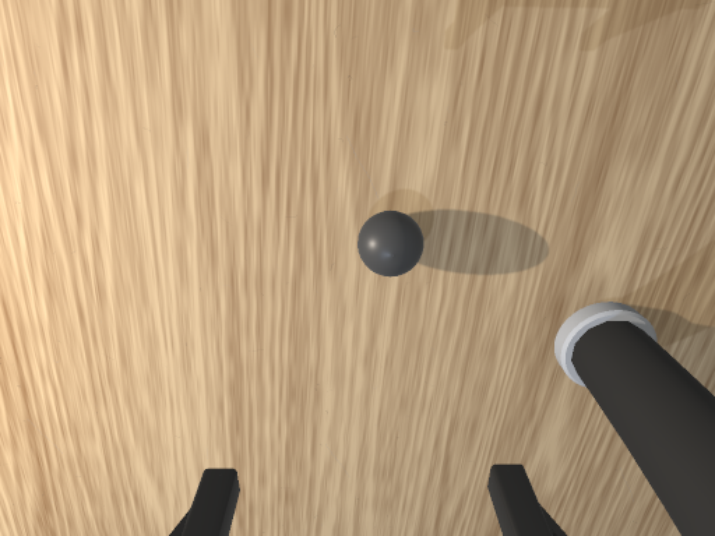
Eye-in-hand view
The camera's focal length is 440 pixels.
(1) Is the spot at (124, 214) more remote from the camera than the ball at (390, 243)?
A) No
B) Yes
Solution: B) Yes
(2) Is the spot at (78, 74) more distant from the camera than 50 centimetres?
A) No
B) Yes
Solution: A) No
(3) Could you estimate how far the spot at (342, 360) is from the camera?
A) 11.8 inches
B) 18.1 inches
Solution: B) 18.1 inches
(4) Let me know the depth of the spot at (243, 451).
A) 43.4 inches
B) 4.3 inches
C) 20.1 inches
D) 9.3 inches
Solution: C) 20.1 inches
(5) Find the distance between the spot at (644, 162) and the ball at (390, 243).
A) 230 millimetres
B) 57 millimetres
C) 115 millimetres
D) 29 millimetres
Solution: A) 230 millimetres
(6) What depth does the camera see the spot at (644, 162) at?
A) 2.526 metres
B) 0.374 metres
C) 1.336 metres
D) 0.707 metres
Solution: B) 0.374 metres
